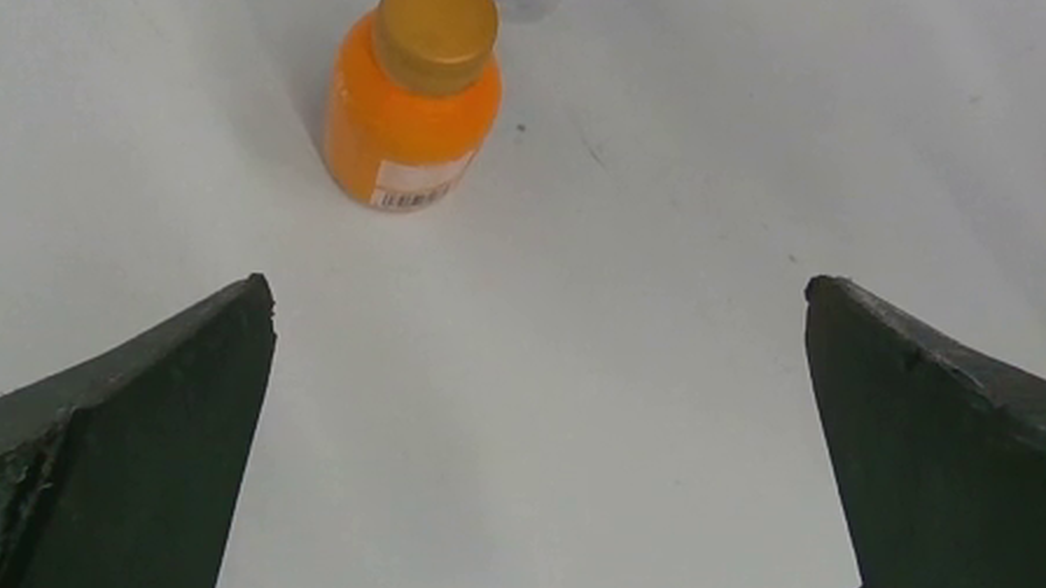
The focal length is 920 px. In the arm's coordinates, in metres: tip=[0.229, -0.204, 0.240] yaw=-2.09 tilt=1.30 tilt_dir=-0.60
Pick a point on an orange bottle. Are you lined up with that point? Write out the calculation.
Orange bottle: at (416, 85)
Where the gripper would land, going straight down: (380, 462)
Gap right in the image ~ -0.006 m (measured parallel to the ground, though from here the point appears right of the landing spot)
Gap up in the image ~ 0.111 m
Image right, in the arm's axes = (cos(yaw), sin(yaw)) = (cos(-2.09), sin(-2.09)) = (-0.496, -0.868)
Image up, in the arm's axes = (-sin(yaw), cos(yaw)) = (0.868, -0.496)
Move = gap right * image right + gap up * image up = -0.006 * (-0.496, -0.868) + 0.111 * (0.868, -0.496) = (0.099, -0.050) m
Target = tip + move = (0.229, -0.204) + (0.099, -0.050) = (0.328, -0.254) m
Length of the move = sqrt(0.099**2 + (-0.050)**2) = 0.111 m
Lined up (within 0.02 m)? 0.111 >= 0.02, so no
